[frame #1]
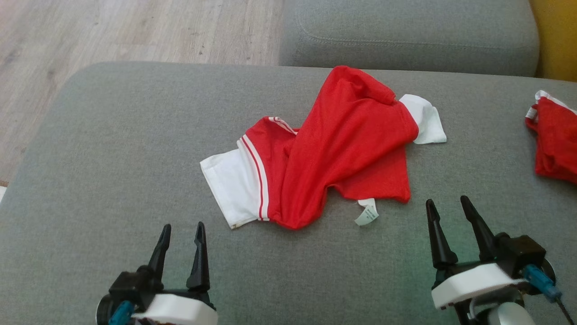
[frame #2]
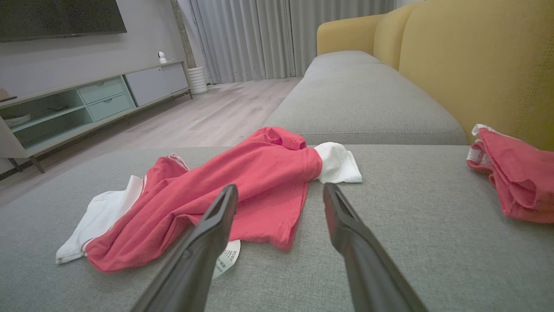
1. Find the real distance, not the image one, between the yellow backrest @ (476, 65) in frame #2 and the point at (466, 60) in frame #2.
My estimate is 0.06 meters.
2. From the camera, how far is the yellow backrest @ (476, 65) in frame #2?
Around 0.52 meters.
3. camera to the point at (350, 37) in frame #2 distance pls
The point at (350, 37) in frame #2 sits about 2.31 meters away.
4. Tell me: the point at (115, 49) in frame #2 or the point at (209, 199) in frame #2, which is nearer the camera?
It's the point at (209, 199) in frame #2.
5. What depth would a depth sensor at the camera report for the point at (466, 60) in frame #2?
The point at (466, 60) in frame #2 sits about 0.57 meters away.
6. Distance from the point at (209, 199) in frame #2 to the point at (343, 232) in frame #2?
It comes to 0.19 meters.
